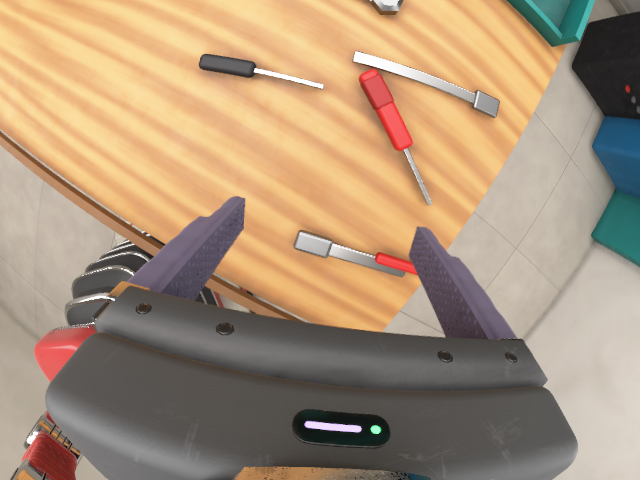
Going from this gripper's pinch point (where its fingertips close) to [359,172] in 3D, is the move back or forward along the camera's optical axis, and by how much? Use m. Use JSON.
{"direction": "forward", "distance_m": 0.245}

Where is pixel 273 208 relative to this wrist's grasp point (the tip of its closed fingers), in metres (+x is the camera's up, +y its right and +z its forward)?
(0.041, -0.081, 0.263)

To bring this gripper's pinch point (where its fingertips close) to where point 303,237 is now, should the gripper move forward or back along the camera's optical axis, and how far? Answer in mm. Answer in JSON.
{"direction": "forward", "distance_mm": 266}

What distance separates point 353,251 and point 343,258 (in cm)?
2.0

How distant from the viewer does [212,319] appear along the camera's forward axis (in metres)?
0.073

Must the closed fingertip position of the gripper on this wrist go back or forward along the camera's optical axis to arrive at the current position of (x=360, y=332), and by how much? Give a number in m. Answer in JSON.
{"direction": "back", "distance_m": 0.130}

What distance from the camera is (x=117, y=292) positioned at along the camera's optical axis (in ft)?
0.280

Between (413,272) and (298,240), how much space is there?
203 millimetres

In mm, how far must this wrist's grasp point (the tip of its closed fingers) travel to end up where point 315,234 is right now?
270

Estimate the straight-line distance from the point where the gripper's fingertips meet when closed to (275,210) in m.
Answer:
0.278

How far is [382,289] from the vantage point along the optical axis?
52.6cm

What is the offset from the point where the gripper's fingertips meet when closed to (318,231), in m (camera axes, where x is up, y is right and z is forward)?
(0.005, -0.009, 0.278)

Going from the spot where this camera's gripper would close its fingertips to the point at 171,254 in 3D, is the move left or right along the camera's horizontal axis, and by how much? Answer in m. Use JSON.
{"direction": "left", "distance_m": 0.070}

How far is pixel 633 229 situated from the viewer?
39.68 inches

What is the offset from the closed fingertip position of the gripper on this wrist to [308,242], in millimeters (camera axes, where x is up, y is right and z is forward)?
(-13, -25, 269)

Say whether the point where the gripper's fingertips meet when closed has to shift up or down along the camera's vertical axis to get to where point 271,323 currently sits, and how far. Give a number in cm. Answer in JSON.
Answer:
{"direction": "down", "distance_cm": 3.1}

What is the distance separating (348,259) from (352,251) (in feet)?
0.051

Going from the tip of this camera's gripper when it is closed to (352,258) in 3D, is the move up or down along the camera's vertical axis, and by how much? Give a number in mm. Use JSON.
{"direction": "down", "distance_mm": 40}

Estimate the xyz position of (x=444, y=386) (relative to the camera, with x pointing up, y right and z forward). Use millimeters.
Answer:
(-36, 30, 62)

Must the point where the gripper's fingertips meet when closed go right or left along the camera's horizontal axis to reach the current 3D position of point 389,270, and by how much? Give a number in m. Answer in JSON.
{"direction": "right", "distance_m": 0.112}
